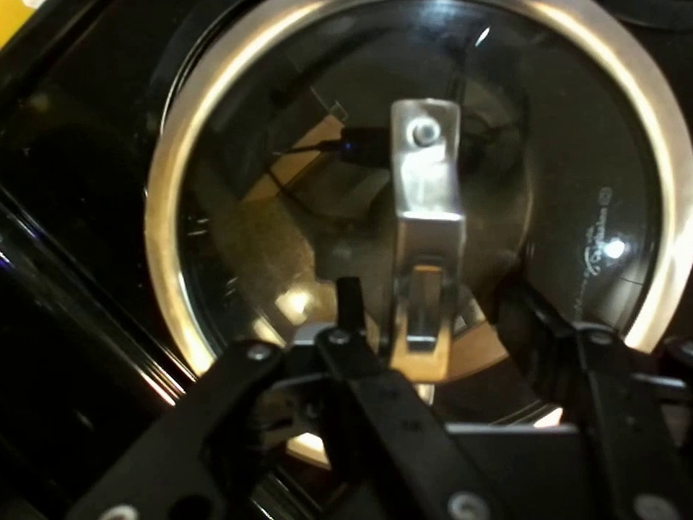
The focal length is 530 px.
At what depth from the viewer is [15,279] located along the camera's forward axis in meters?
0.303

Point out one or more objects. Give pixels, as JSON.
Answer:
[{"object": "lid", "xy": [677, 217]}]

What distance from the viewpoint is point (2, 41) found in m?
0.302

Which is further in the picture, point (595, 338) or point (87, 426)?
point (87, 426)

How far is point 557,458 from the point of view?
0.091m

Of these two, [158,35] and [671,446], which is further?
[158,35]

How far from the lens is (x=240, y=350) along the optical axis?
11.8cm

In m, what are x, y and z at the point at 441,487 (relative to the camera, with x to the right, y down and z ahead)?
(0.013, 0.031, 0.073)

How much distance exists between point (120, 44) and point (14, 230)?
4.86 inches

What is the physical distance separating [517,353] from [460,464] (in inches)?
3.63

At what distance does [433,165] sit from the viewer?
0.458 ft

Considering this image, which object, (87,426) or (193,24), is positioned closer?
(193,24)

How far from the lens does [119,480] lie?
0.270 feet

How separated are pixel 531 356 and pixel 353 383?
0.233 feet

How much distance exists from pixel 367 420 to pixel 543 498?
30 millimetres

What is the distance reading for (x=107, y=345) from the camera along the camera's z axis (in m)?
0.317

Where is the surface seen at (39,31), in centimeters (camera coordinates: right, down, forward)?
(-16.2, -12.0, 27.8)

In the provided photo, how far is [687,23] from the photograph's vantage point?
26.7 cm
